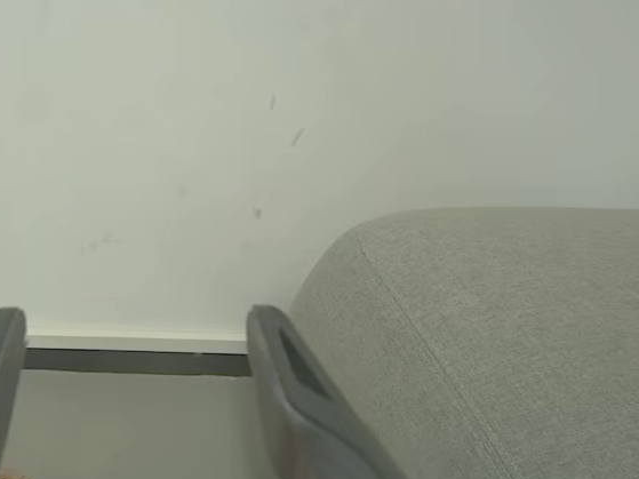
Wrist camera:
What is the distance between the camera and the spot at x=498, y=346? Maybe 14.1 inches.
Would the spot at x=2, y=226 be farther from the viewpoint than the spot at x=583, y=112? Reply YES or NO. NO.
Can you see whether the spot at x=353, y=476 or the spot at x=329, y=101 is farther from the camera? The spot at x=329, y=101.
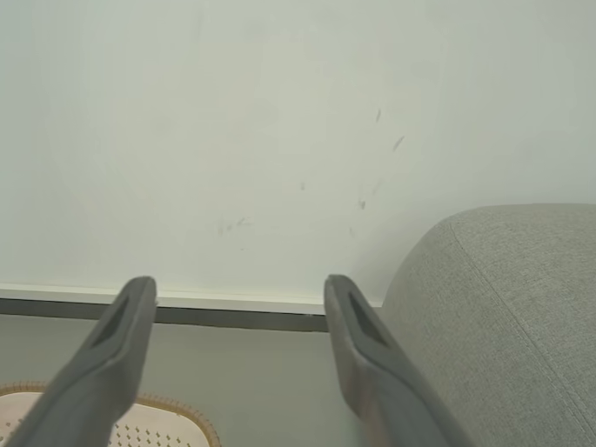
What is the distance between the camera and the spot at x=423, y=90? Maybe 23.1 inches.
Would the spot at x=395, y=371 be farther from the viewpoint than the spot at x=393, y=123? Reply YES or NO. NO.
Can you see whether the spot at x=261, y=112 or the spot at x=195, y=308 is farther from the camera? The spot at x=195, y=308.
